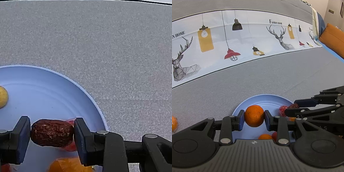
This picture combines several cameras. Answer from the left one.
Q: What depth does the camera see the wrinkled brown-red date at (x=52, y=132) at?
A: 140 millimetres
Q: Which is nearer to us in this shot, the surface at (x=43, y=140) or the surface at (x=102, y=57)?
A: the surface at (x=43, y=140)
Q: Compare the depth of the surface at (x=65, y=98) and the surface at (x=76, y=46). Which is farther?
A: the surface at (x=76, y=46)
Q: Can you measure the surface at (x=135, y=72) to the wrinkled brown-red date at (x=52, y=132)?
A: 178 millimetres
